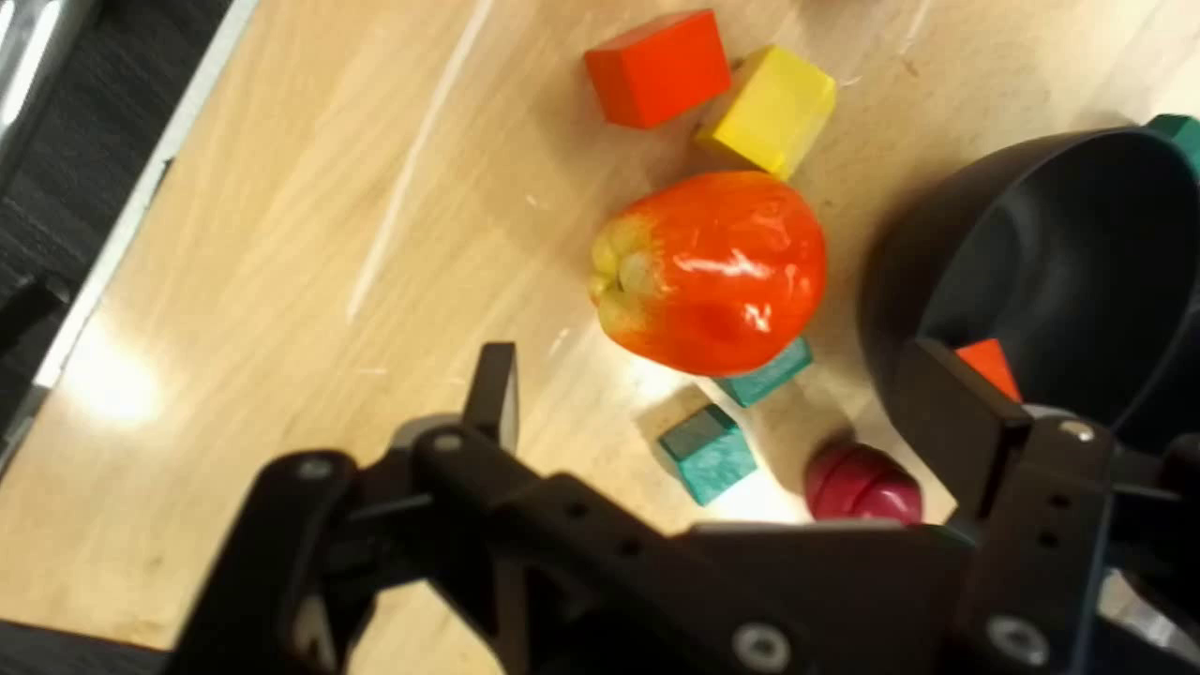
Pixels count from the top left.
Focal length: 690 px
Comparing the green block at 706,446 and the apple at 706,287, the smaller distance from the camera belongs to the apple.
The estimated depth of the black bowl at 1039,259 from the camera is 368 millimetres.
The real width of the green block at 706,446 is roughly 34 millimetres.
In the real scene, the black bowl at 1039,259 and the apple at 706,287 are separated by 256 millimetres, point to point.
